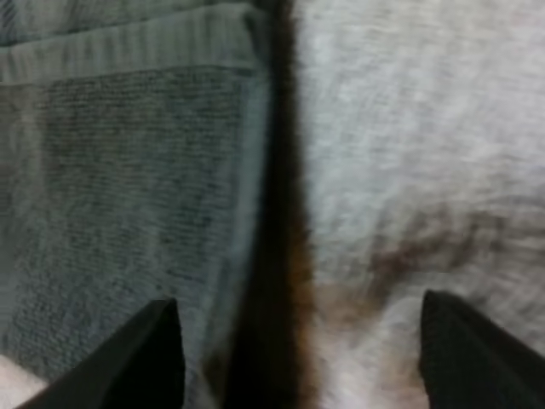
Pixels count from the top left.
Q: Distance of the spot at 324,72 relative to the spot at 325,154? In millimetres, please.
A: 20 millimetres.
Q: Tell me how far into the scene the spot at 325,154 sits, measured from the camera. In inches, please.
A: 5.2 inches.
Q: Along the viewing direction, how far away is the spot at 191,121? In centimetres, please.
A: 13.8 centimetres.
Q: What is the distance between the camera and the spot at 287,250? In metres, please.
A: 0.134 metres.
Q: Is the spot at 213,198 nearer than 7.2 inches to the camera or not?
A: Yes.
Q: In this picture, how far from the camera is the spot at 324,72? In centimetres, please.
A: 13.0 centimetres.
